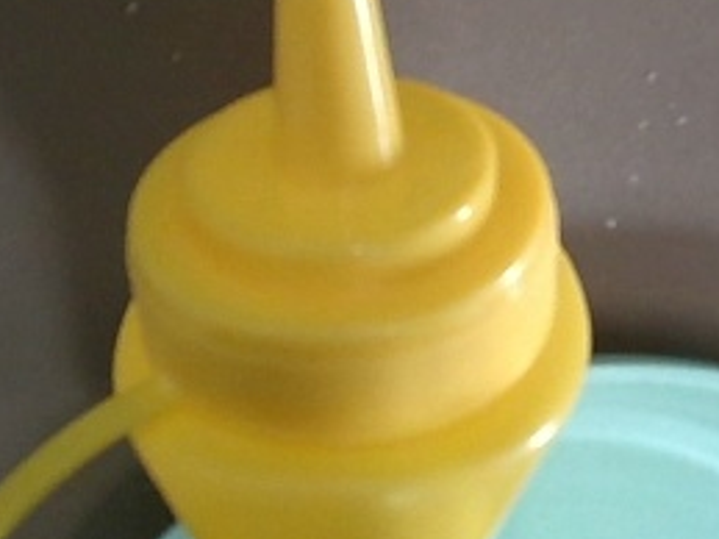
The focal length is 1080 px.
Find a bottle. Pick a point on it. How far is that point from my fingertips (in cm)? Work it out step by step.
Where the fingertips would meet: pixel (396, 532), depth: about 16.4 cm
Bottle: pixel (348, 276), depth: about 9.2 cm
Forward = object depth - fingertip depth = 9.2 - 16.4 = -7.2 cm
Right of the fingertips: about 0.1 cm
Down from the fingertips: about -4.8 cm
Total distance = sqrt(forward^2 + right^2 + down^2) = sqrt((-7.2)^2 + 0.1^2 + (-4.8)^2) = 8.7 cm
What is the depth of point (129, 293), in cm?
17.1
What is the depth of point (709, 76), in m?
0.174
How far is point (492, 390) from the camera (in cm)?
9.7
